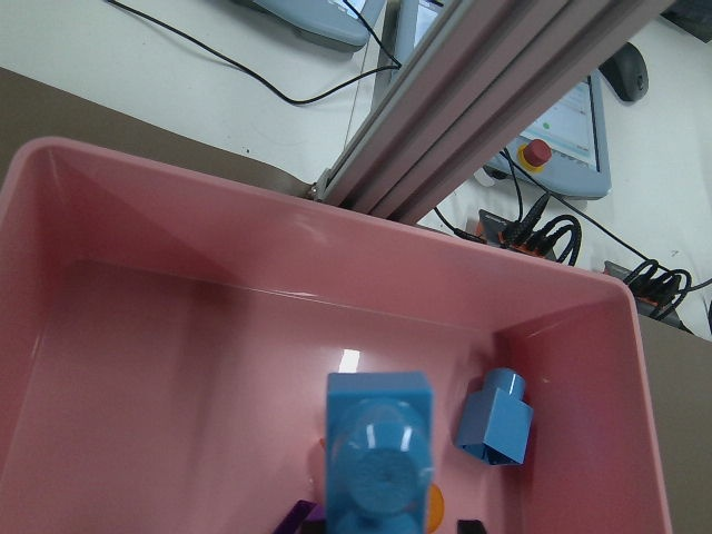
The depth at the spot at column 82, row 298 is 280 mm.
The estimated depth of the spot at column 621, row 81 from the camera is 775 mm.
The spot at column 71, row 396 is at a depth of 262 mm.
The camera sees the spot at column 46, row 129 at a depth of 309 mm.
The camera sees the spot at column 10, row 498 at a depth of 237 mm.
Going straight from the spot at column 71, row 396 to the spot at column 46, row 129 covers 161 mm.
As the crow flies, the spot at column 563, row 207 to the spot at column 82, row 298 is 549 mm.
In this image, the depth of the spot at column 563, row 207 is roughly 640 mm.
